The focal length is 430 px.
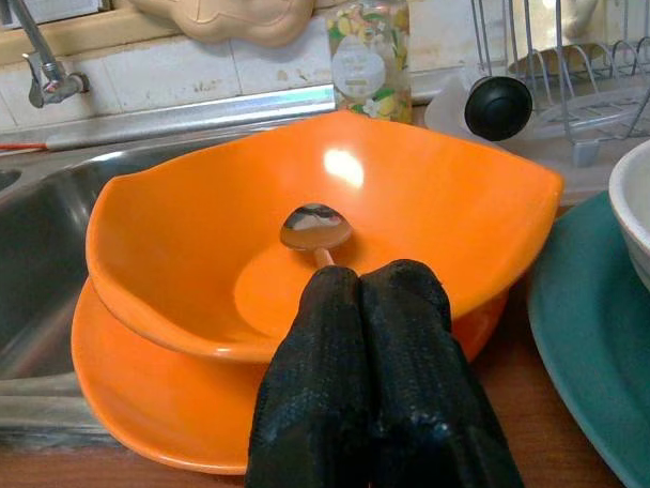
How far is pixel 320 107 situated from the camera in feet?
1.77

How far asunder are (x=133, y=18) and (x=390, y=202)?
51.6cm

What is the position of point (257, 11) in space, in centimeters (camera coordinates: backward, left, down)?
(-51.4, 8.2, -28.2)

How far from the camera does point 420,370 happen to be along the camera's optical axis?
6.1 centimetres

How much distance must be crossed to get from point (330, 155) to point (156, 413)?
17.9cm

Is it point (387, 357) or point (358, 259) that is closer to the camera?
point (387, 357)

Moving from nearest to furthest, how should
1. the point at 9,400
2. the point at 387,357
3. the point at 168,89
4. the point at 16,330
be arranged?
the point at 387,357
the point at 9,400
the point at 16,330
the point at 168,89

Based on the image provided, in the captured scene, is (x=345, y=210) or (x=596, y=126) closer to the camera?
(x=345, y=210)

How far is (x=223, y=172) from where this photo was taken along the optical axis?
26.3 centimetres

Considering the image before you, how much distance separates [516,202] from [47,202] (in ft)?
1.81

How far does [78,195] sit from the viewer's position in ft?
1.81

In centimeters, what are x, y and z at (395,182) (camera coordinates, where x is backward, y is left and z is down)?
(-25.4, -4.1, -3.6)

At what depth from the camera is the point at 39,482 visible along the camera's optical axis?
169 millimetres

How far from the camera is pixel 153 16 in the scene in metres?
0.56

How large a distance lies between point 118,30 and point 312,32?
0.27 m

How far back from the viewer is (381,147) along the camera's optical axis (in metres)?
0.26

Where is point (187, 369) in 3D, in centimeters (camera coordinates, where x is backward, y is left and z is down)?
(-18.6, 5.9, 5.4)

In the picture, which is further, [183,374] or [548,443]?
[183,374]

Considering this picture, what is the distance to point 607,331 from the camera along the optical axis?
0.16 meters

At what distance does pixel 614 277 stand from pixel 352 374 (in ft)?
0.56

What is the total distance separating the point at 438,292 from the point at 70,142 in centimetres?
68.4

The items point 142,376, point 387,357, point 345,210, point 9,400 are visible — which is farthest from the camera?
point 345,210

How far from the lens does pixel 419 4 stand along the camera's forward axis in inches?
19.74
